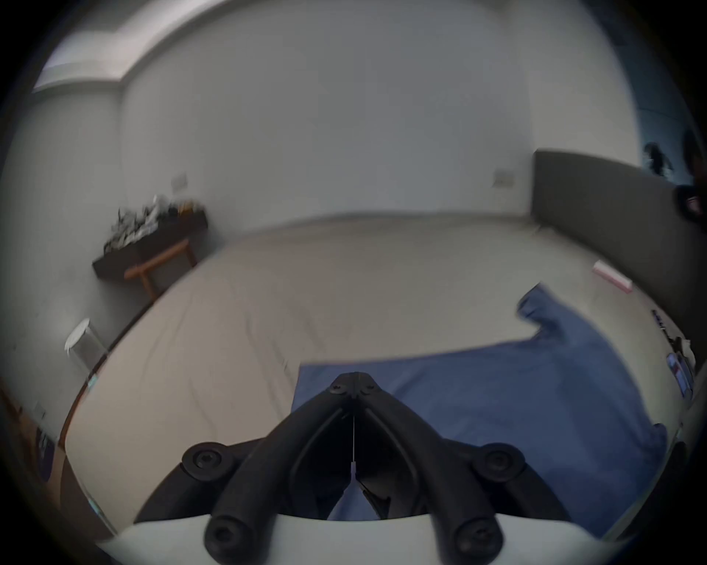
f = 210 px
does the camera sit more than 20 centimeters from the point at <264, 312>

Yes

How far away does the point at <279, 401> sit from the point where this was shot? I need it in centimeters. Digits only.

26.8

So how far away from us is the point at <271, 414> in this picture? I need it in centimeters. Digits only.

24.9

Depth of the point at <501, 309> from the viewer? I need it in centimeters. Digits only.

37.9

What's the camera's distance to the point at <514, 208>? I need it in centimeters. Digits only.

109.5

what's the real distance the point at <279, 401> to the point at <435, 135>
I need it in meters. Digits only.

1.335

